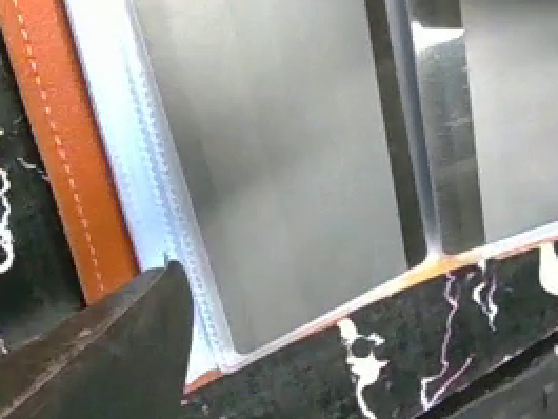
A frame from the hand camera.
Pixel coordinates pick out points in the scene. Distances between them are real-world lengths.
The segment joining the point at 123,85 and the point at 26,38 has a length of 0.019 m.
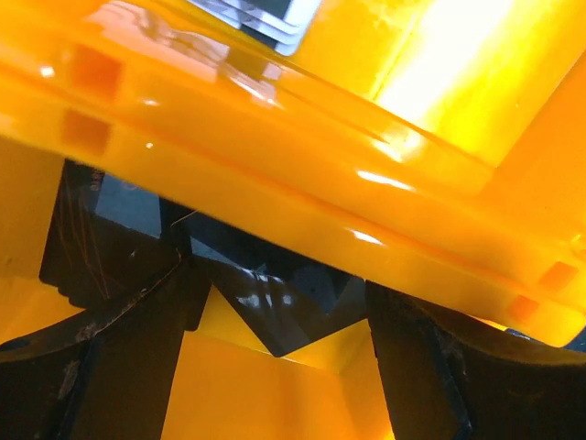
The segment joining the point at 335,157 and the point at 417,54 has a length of 0.072 m.
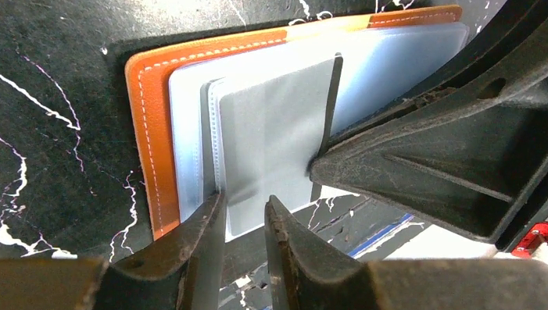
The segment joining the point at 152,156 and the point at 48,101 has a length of 0.037 m.
